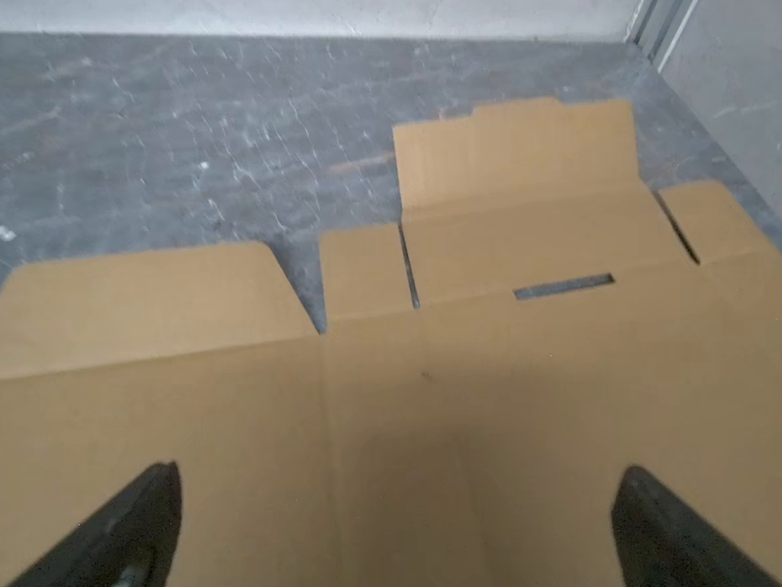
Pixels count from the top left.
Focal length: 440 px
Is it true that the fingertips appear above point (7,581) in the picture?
Yes.

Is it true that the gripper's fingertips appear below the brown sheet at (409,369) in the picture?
Yes.

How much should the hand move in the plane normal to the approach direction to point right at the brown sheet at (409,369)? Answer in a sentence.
In the tool frame, pointing the fingers straight at the brown sheet at (409,369) calls for a shift of 0.3 inches right and 2.4 inches down.

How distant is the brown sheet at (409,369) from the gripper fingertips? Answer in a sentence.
The straight-line distance between the gripper tips and the brown sheet at (409,369) is 4.5 inches.

